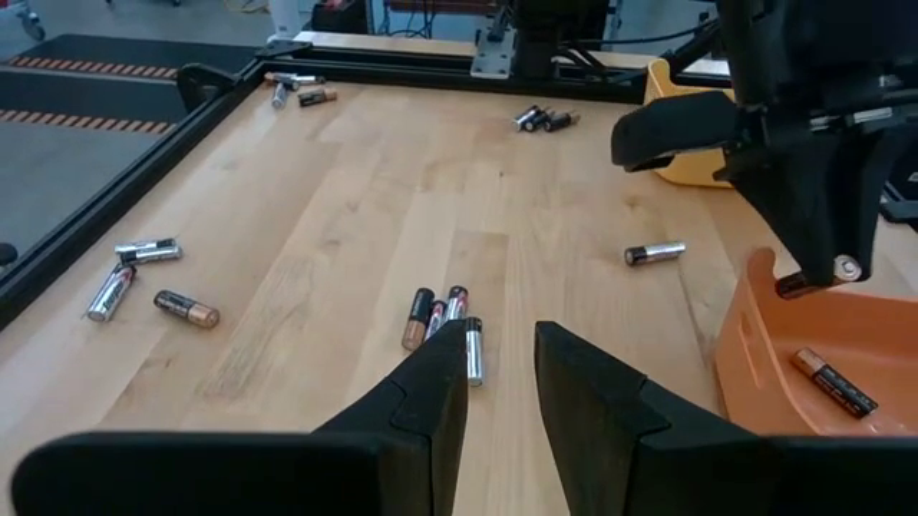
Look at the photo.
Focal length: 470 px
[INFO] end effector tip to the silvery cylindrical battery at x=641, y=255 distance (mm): 305
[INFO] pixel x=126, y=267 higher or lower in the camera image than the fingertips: higher
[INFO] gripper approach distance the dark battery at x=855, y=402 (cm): 14
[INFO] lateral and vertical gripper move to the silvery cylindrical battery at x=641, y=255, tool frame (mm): right: 136; down: 69
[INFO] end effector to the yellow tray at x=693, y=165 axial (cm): 36
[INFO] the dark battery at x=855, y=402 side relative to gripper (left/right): right
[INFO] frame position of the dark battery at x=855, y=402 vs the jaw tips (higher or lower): lower
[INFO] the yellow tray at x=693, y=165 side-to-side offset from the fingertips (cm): right: 21
